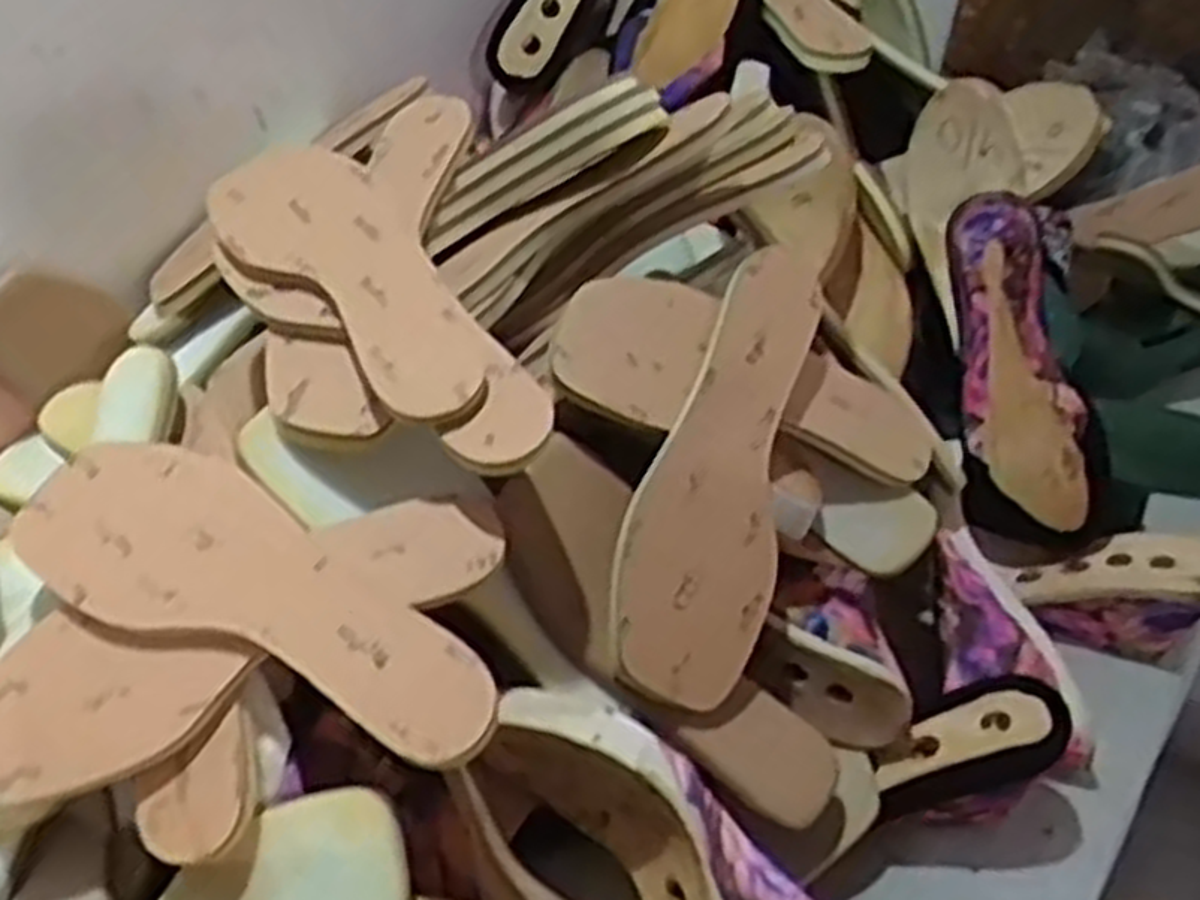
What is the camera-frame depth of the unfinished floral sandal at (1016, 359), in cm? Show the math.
Opposite edges: (1016, 196), (1041, 545)
True size parallel to the image plane ~ 23.6 cm
Apparent size = sqrt((1041 - 1016)**2 + (545 - 196)**2) = 350 px
Focal length ~ 1170 px
Depth = focal length * true size / apparent size = 1170 * 23.6 / 350 = 78.9 cm
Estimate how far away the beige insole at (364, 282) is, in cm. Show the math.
Opposite edges: (252, 160), (461, 416)
True size parallel to the image plane ~ 16.8 cm
Apparent size = sqrt((461 - 252)**2 + (416 - 160)**2) = 330 px
Depth = focal length * true size / apparent size = 1170 * 16.8 / 330 = 59.6 cm
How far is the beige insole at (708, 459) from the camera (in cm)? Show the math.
Opposite edges: (767, 247), (687, 712)
True size parallel to the image plane ~ 24.6 cm
Apparent size = sqrt((767 - 687)**2 + (712 - 247)**2) = 472 px
Depth = focal length * true size / apparent size = 1170 * 24.6 / 472 = 61.0 cm
